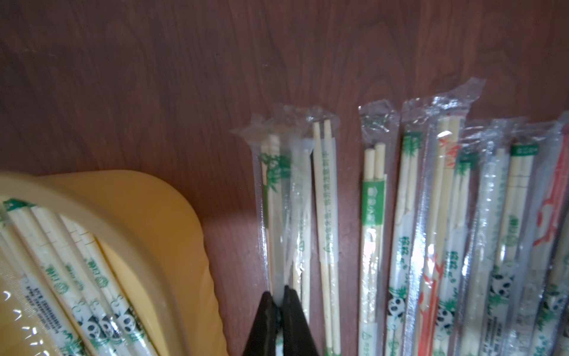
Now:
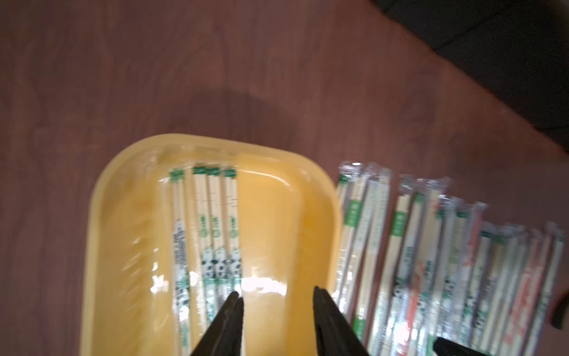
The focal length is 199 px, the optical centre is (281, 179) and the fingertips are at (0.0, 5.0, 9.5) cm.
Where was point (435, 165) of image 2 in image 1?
[441, 61]
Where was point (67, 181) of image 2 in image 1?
out of view
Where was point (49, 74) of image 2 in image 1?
out of view
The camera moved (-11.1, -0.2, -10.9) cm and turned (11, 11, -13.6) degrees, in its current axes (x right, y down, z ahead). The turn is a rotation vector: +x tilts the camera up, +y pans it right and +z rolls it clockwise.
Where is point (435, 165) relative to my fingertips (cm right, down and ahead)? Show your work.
Match in image 1: (441, 61)
Lens distortion: small
Without the rotation = (441, 61) rotated by (-11, -11, 13.6) degrees = (392, 147)
Shift in x = 392 - 435 = -43 px
Pixels from centre = 392 - 281 = 111 px
Depth = (focal length * move right - pixels from centre * move ahead) / shift = (199 * (-11.1) - 111 * (-10.9)) / (-43) = (-2208.9 - (-1209.9)) / (-43) = -999 / (-43) = 23.2 cm
Right of the camera = (x - centre x) * depth / focal length = (435 - 281) * 23.2 / 199 = 18.0 cm
Down from the camera = (y - centre y) * depth / focal length = (165 - 179) * 23.2 / 199 = -1.6 cm
From the fingertips = (right, down, depth) - fingertips = (18.0, -1.6, 23.2) - (0.0, 5.0, 9.5) = (18.0, -6.6, 13.7) cm
Between the fingers? no
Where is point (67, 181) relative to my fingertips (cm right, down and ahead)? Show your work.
Match in image 1: out of view, so can't triangulate
Estimated depth ≈ 16.9 cm
Right of the camera = (x - centre x) * depth / focal length = (67 - 281) * 16.9 / 199 = -18.2 cm
Down from the camera = (y - centre y) * depth / focal length = (181 - 179) * 16.9 / 199 = 0.2 cm
From the fingertips = (right, down, depth) - fingertips = (-18.2, 0.2, 16.9) - (0.0, 5.0, 9.5) = (-18.2, -4.8, 7.4) cm
Between the fingers? no
